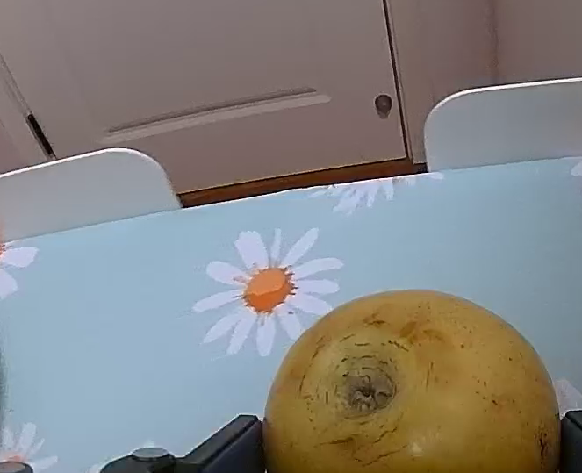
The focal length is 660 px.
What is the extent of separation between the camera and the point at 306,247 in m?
0.24

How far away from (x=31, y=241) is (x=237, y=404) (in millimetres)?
138

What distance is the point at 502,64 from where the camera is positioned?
1.12 m

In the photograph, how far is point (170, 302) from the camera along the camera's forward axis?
24.5cm

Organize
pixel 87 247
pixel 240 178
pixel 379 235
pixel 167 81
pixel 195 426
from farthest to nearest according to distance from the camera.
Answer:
1. pixel 240 178
2. pixel 167 81
3. pixel 87 247
4. pixel 379 235
5. pixel 195 426

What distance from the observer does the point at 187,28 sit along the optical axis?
1.17 meters

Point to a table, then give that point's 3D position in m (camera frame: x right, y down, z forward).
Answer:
(140, 335), at (-0.056, 0.036, 0.238)

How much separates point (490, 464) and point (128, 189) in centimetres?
19.8

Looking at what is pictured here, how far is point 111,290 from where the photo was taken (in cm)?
25.6

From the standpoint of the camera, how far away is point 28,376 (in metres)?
0.24

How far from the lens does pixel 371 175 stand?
1401 mm

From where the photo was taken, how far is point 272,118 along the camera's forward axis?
4.343 feet

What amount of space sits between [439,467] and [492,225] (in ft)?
0.45

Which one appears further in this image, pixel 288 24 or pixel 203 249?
pixel 288 24

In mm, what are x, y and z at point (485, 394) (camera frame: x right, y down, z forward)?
(36, 29, 115)

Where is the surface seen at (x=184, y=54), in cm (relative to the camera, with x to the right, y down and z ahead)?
(-21.1, -34.5, 121.6)

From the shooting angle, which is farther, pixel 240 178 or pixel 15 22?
pixel 240 178

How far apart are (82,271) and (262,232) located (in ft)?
0.26
